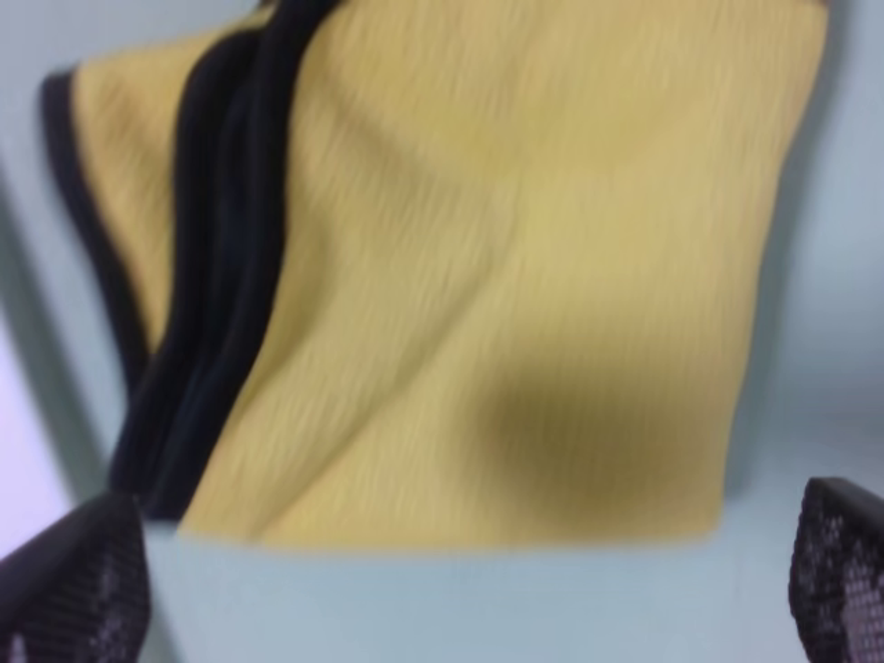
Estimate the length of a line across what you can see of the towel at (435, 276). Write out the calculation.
Actual size ≈ 16.5 cm
Edges: (97, 276), (756, 276)
Apparent size = 756 - 97 = 659 px
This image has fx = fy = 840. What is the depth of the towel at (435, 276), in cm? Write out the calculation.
Distance = focal length · actual size / apparent size = 840 · 16.5 / 659 = 21.0 cm
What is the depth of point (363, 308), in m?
0.202
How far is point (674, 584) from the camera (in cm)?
24.5
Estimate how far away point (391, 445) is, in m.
0.205
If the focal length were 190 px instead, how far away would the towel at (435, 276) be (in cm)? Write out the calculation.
Distance = focal length · actual size / apparent size = 190 · 16.5 / 659 = 4.8 cm
